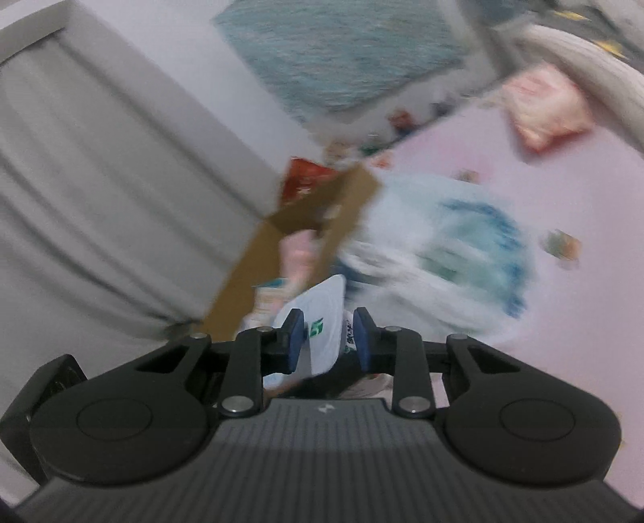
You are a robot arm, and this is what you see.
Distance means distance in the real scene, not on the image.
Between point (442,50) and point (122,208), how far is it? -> 2.03 meters
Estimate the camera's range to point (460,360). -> 0.08 meters
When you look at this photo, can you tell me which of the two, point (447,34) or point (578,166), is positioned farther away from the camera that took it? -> point (447,34)
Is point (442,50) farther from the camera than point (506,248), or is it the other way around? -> point (442,50)
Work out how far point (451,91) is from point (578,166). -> 1.63 meters
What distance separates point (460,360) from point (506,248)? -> 0.21 meters
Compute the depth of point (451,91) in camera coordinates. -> 1.57 meters
